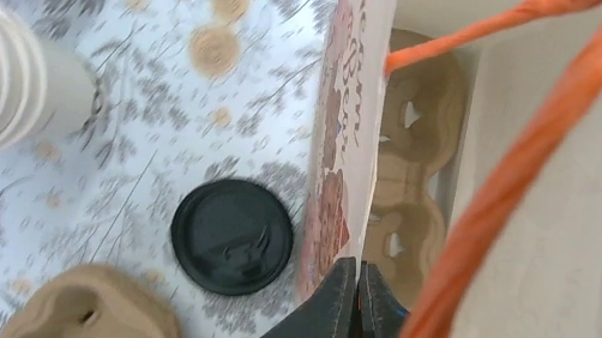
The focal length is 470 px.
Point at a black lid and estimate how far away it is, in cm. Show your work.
Position in the image: (232, 228)
Endpoints: (189, 193), (274, 278)
Size in the image = √((274 − 189)² + (278 − 193)²) = 120 px
Physical size ≈ 9.2 cm
Distance from the camera = focal length × physical size ÷ size in the image = 470 × 9.2 ÷ 120 = 36.0 cm
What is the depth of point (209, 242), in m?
0.37
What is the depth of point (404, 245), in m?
0.38
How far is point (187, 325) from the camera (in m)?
0.40
